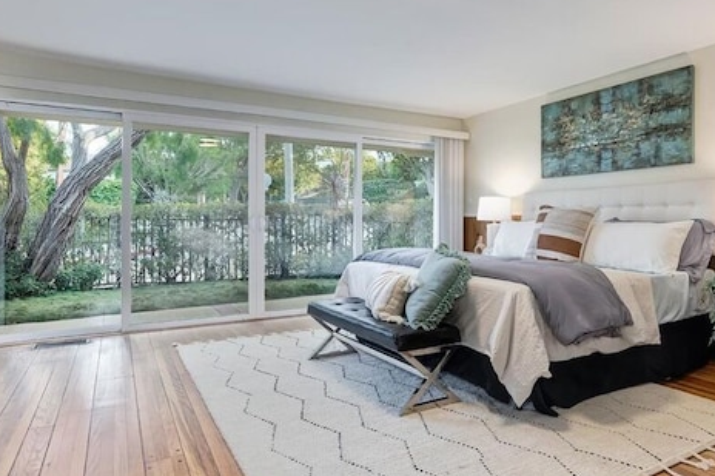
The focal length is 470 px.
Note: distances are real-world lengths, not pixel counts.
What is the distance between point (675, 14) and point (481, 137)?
291 centimetres

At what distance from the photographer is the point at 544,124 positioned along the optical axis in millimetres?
4773

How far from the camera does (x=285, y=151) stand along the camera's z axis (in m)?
5.14

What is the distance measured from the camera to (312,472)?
1928 mm

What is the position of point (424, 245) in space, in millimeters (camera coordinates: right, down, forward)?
(883, 97, 6018)

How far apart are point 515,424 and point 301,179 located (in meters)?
3.63

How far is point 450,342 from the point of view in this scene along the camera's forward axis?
8.10ft

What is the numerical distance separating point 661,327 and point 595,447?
127 centimetres

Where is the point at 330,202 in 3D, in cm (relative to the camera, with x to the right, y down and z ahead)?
(-29, -41, 540)

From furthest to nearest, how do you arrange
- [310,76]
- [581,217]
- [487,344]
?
[310,76], [581,217], [487,344]

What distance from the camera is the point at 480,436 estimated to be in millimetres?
2156

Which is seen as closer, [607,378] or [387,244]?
[607,378]

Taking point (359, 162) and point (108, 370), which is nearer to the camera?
point (108, 370)

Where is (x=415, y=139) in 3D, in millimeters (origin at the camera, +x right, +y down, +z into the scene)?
(730, -1220, 5747)

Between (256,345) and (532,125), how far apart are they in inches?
142

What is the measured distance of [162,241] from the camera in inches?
184

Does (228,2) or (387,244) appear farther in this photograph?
(387,244)

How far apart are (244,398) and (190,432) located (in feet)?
1.43

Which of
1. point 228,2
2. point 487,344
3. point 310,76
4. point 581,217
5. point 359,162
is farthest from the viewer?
point 359,162

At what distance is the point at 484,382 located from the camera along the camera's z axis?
2612mm

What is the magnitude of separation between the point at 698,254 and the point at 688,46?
5.32 ft

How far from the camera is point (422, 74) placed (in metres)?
4.26

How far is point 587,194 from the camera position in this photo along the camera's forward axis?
4.17 meters
